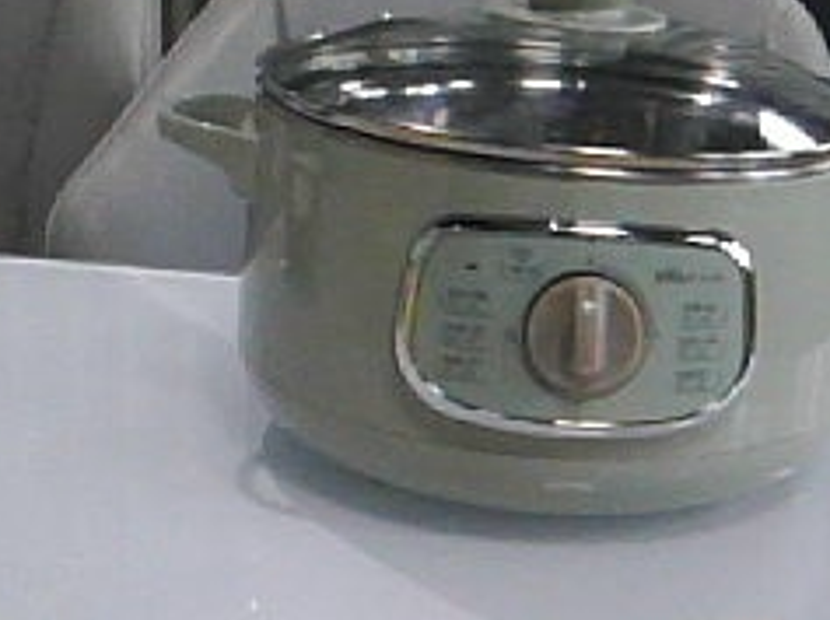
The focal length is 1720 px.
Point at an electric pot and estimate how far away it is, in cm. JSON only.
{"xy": [555, 274], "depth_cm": 56.3}
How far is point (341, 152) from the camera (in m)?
0.58
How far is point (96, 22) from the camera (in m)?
1.40
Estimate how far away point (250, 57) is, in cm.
100.0
